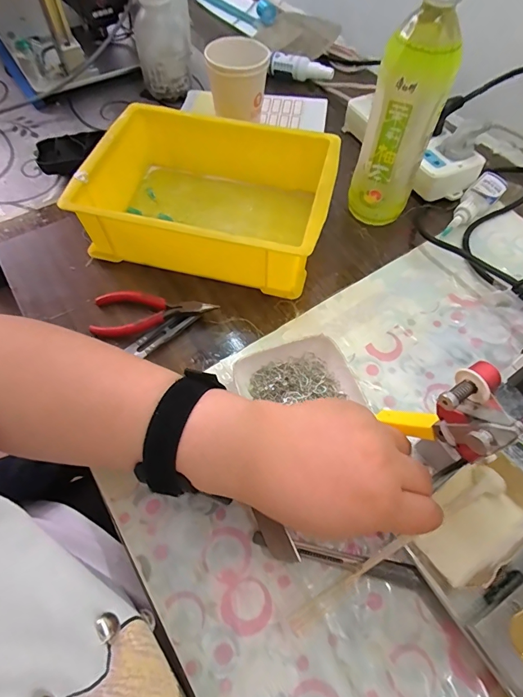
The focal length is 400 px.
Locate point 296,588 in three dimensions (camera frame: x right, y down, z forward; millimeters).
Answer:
(24, 169, 285)

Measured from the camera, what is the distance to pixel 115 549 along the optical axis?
1.155ft

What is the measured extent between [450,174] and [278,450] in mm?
395

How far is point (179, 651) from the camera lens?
26.6 cm

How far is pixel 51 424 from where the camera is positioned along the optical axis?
26.9cm

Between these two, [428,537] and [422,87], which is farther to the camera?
[422,87]

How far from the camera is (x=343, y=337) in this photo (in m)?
0.391

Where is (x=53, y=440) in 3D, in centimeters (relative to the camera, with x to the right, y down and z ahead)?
(-14.0, 6.2, 27.3)

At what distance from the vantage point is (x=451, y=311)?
40.5 centimetres

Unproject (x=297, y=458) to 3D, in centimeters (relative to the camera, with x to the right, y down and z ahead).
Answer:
(2.0, 6.1, 22.3)

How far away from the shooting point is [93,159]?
0.411 meters

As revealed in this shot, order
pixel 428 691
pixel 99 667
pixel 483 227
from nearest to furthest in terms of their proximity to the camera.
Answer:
pixel 99 667, pixel 428 691, pixel 483 227

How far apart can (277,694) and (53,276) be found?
0.411 meters

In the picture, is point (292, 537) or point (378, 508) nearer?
point (378, 508)

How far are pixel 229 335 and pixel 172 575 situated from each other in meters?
0.203

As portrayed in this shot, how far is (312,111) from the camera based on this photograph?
0.560 meters

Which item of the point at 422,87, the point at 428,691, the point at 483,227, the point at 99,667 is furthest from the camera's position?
the point at 483,227

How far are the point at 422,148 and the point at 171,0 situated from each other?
381 mm

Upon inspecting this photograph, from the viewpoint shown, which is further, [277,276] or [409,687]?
[277,276]

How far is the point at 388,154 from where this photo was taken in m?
0.392

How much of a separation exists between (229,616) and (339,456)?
151 mm

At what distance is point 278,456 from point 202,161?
396 millimetres

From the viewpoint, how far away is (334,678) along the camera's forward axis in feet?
0.853
